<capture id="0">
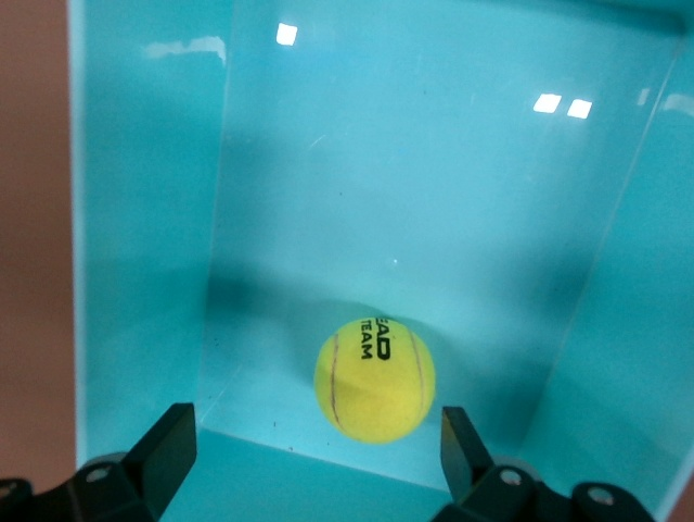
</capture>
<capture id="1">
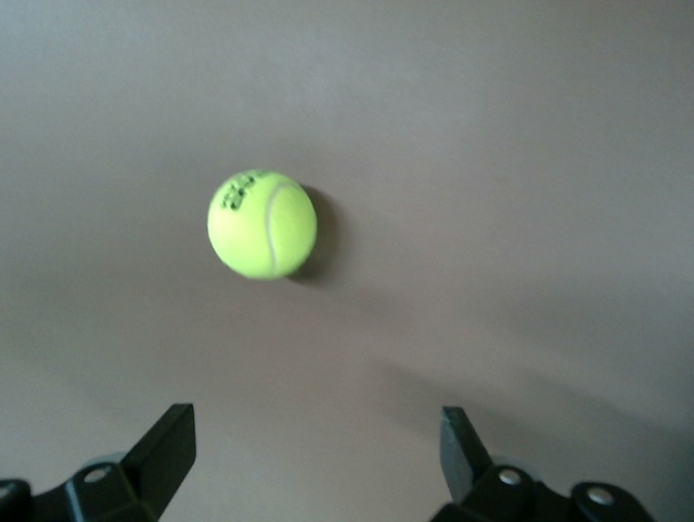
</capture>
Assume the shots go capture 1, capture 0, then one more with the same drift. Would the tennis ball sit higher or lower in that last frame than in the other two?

lower

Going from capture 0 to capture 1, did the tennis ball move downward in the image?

no

